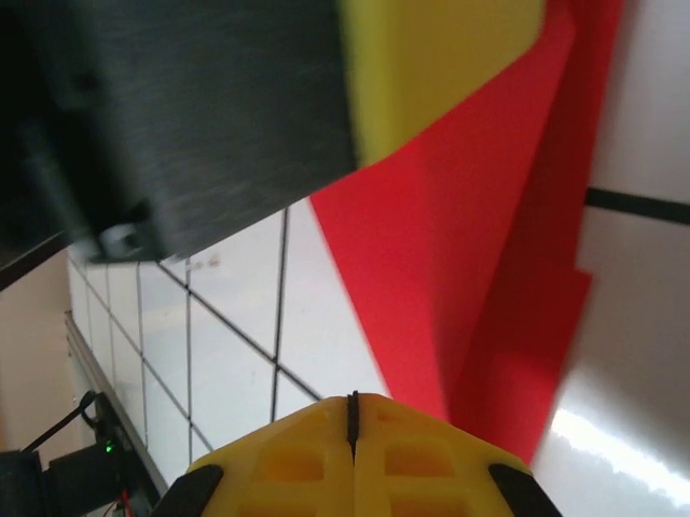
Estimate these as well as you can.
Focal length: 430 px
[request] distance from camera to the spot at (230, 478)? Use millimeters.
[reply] Approximately 61 millimeters
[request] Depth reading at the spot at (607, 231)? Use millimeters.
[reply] Approximately 89 millimeters
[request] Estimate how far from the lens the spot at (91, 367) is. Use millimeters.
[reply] Approximately 553 millimeters
